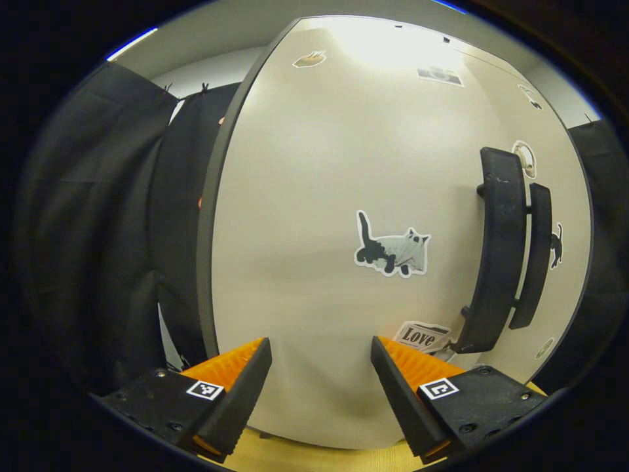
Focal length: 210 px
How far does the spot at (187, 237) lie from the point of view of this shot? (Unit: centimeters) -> 72.0 cm
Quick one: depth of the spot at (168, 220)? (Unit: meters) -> 0.699 m
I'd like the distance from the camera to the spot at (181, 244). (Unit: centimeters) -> 71.3 cm
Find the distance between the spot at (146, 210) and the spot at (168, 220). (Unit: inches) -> 5.0 in
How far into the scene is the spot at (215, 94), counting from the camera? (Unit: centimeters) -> 72.3 cm
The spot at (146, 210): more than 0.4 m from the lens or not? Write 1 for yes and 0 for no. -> 1
